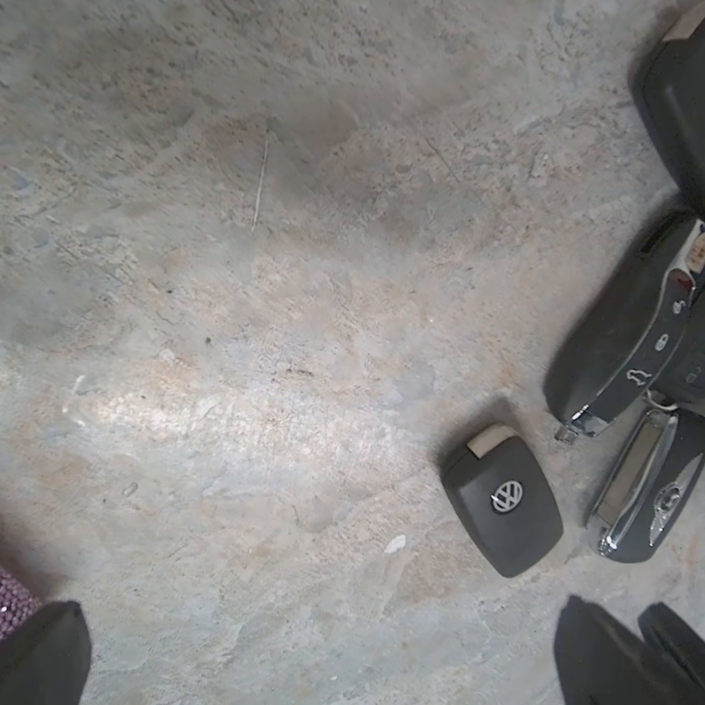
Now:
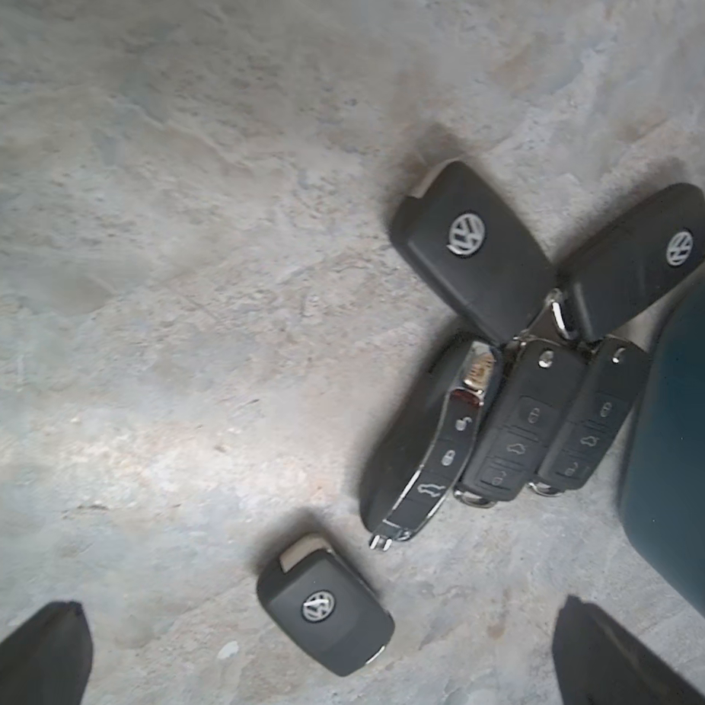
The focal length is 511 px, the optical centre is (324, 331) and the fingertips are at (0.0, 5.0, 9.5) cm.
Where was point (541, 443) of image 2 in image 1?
out of view
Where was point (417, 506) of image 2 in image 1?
[620, 395]
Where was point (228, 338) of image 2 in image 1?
[457, 193]
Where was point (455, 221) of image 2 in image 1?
out of view
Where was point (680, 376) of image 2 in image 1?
out of view
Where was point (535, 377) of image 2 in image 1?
out of view
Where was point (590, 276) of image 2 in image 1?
out of view
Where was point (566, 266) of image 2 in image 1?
out of view
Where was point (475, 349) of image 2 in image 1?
[700, 227]
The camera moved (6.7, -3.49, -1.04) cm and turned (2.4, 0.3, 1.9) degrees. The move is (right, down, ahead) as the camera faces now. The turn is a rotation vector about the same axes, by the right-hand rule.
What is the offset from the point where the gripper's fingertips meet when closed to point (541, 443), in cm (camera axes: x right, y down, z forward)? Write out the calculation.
Match in image 1: out of view, so can't triangulate
Depth ≈ 19.7 cm
Right of the camera ≈ 8.4 cm
Down from the camera ≈ 4.1 cm
From the fingertips = (right, down, depth) − fingertips = (8.4, 4.1, 19.7) − (0.0, 5.0, 9.5) = (8.4, -0.9, 10.2) cm
If I closed now, would that point be between the fingertips? no
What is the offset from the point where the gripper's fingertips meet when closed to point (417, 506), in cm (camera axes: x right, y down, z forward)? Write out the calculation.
Match in image 1: (620, 395)
Lens distortion: small
Without the rotation = (620, 395) rotated by (-2.4, -0.3, -1.9) degrees = (620, 407)
Parallax in x = 620 − 417 = 203 px
Pixels from centre = 620 − 324 = 296 px
Depth = (focal length × move right − pixels from centre × move ahead) ÷ parallax = (511 × 6.7 − 296 × (-1.04)) ÷ 203 = (3423.7 − (-307.84)) ÷ 203 = 3731.54 ÷ 203 = 18.4 cm
Right of the camera ≈ 3.4 cm
Down from the camera ≈ 5.9 cm
From the fingertips = (right, down, depth) − fingertips = (3.4, 5.9, 18.4) − (0.0, 5.0, 9.5) = (3.4, 0.9, 8.9) cm
If I closed now, would that point be between the fingertips? no
